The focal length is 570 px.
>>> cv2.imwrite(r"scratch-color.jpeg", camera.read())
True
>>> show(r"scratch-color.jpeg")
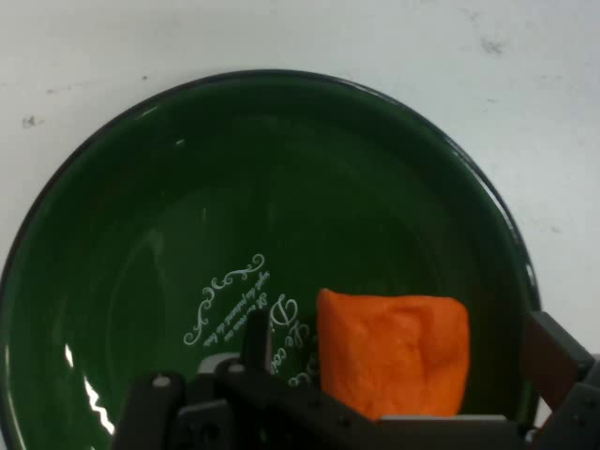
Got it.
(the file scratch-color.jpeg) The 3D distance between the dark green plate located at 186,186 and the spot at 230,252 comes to 38 millimeters.
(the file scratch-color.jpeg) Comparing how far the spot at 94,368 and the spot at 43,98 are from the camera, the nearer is the spot at 94,368.
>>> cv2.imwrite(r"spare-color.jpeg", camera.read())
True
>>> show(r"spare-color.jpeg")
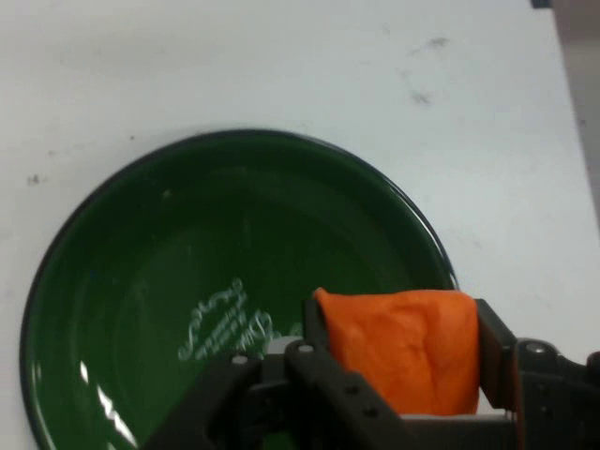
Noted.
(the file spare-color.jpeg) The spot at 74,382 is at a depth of 302 millimeters.
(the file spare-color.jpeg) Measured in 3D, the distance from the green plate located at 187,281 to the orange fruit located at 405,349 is 194 millimeters.
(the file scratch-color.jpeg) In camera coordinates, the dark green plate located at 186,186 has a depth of 273 millimeters.
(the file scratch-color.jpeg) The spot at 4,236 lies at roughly 280 millimeters from the camera.
